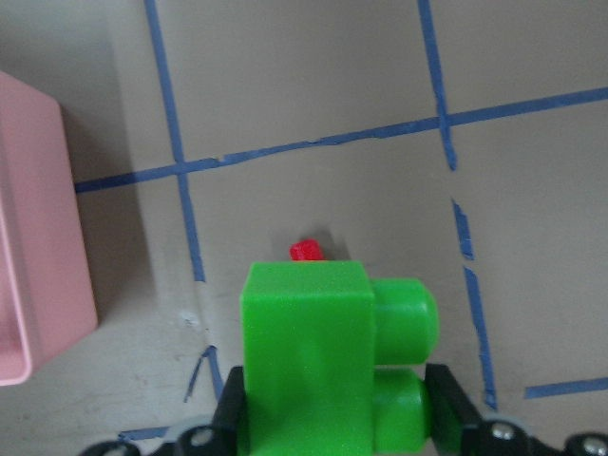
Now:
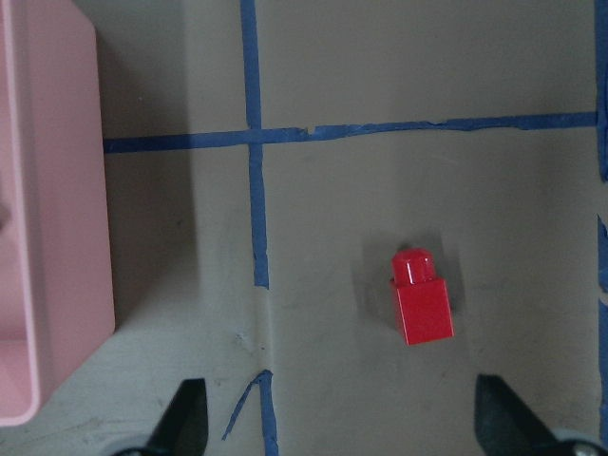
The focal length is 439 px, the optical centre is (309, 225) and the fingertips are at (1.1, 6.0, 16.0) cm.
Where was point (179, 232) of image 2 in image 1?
[135, 246]
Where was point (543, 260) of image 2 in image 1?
[413, 238]
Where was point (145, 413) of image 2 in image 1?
[128, 387]
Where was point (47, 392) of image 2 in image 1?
[39, 363]
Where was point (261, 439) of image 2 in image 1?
[214, 400]
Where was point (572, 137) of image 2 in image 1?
[420, 138]
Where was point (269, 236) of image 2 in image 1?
[200, 241]
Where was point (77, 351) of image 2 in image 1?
[62, 337]
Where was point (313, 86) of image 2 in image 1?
[218, 126]
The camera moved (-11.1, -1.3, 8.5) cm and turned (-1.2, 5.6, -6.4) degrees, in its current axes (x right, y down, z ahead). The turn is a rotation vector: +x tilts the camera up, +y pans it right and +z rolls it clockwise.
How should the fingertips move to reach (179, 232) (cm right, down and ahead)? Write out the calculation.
Same point in image 1: (135, 246)
Lens distortion: small
With the camera's turn undone = (135, 246) rotated by (1.2, -5.6, 6.4) degrees = (83, 215)
Shift in x = 83 - 179 = -96 px
Pixels from centre = 83 - 309 = -226 px
Depth = (focal length × move right - pixels from centre × move ahead) / shift = (439 × (-11.1) - (-226) × 8.5) / (-96) = (-4872.9 - (-1921)) / (-96) = -2951.9 / (-96) = 30.7 cm
Right of the camera = (x - centre x) × depth / focal length = (179 - 309) × 30.7 / 439 = -9.1 cm
Down from the camera = (y - centre y) × depth / focal length = (232 - 225) × 30.7 / 439 = 0.5 cm
Offset = (right, down, depth) - fingertips = (-9.1, 0.5, 30.7) - (1.1, 6.0, 16.0) = (-10.2, -5.5, 14.7) cm
Between the fingers? no
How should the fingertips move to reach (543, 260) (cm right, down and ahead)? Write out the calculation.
Same point in image 1: (413, 238)
Lens distortion: small
With the camera's turn undone = (413, 238) rotated by (1.2, -5.6, 6.4) degrees = (367, 238)
Shift in x = 367 - 543 = -176 px
Pixels from centre = 367 - 309 = 58 px
Depth = (focal length × move right - pixels from centre × move ahead) / shift = (439 × (-11.1) - 58 × 8.5) / (-176) = (-4872.9 - 493) / (-176) = -5365.9 / (-176) = 30.5 cm
Right of the camera = (x - centre x) × depth / focal length = (543 - 309) × 30.5 / 439 = 16.3 cm
Down from the camera = (y - centre y) × depth / focal length = (260 - 225) × 30.5 / 439 = 2.4 cm
Offset = (right, down, depth) - fingertips = (16.3, 2.4, 30.5) - (1.1, 6.0, 16.0) = (15.2, -3.6, 14.5) cm
Between the fingers? no
